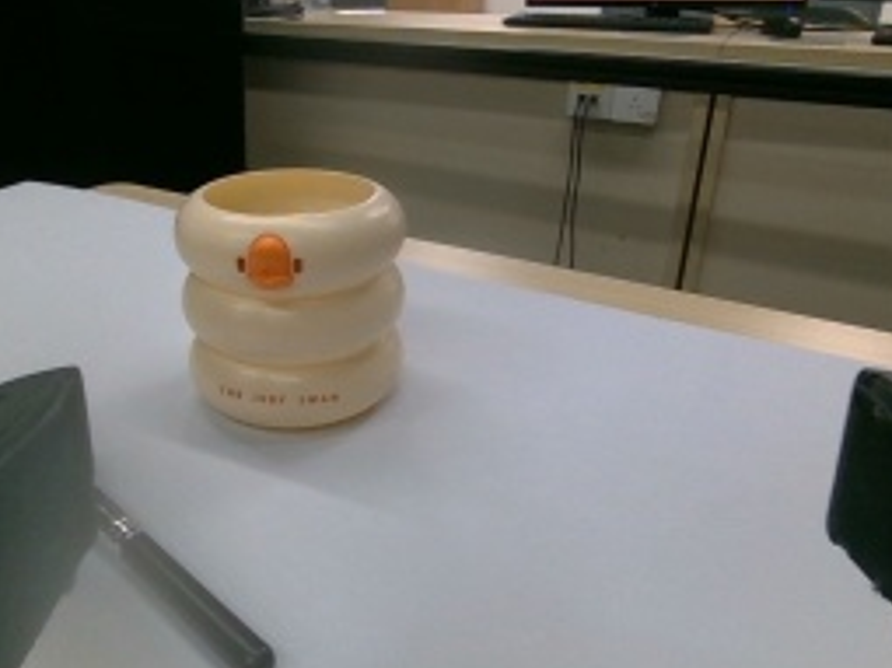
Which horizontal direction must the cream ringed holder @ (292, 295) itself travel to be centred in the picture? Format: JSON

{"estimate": "right"}

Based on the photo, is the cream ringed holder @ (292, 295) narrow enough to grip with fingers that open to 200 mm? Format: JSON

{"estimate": true}

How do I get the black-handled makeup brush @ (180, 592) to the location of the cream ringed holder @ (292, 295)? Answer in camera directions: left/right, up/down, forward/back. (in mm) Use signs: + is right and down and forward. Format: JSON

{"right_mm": 28, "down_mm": -99, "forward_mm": 65}

